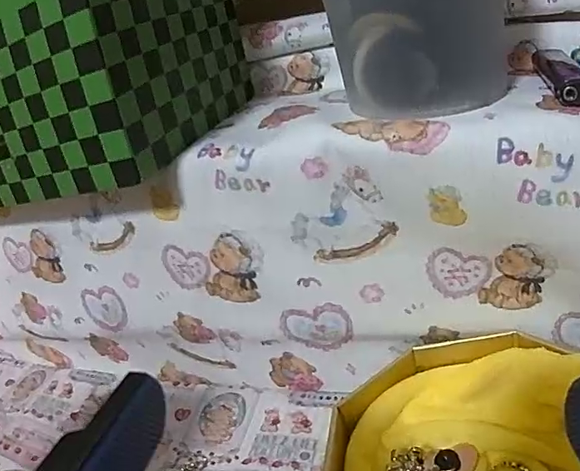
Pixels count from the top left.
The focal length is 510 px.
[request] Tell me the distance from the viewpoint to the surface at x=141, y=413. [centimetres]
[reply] 10.1
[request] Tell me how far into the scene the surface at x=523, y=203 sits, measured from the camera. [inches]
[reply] 7.1
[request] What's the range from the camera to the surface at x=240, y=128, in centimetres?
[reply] 24.9
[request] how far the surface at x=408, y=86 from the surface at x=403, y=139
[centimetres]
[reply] 2.6
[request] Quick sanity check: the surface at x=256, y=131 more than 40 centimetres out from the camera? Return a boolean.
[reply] False
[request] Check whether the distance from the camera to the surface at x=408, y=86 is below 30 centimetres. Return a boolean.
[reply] True
